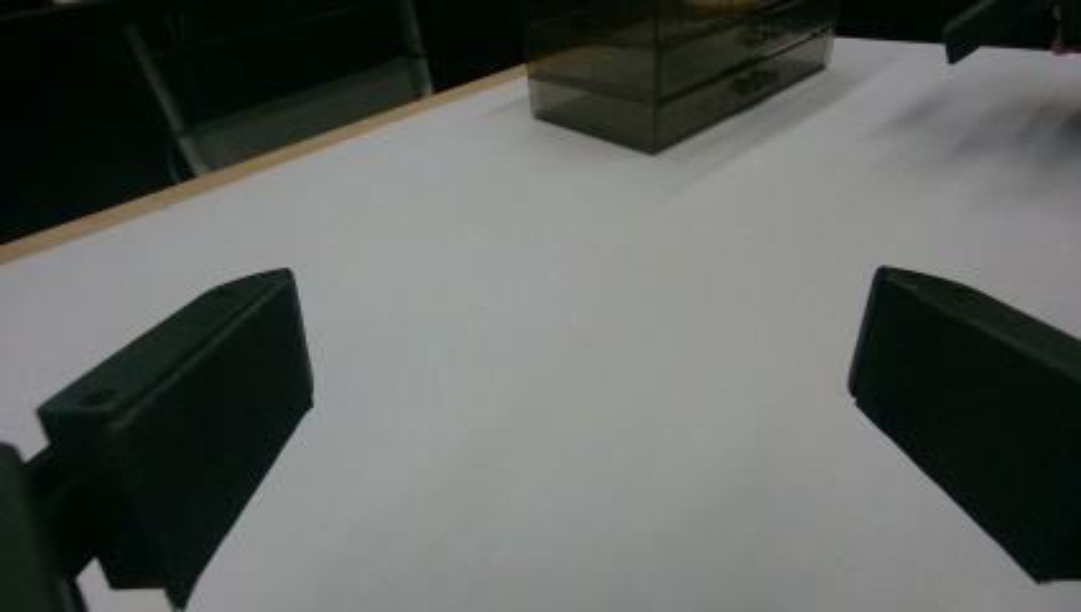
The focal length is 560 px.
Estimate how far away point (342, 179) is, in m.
0.411
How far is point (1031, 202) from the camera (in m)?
0.291
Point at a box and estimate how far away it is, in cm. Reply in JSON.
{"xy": [646, 67], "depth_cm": 35.7}
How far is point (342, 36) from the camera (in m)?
1.627
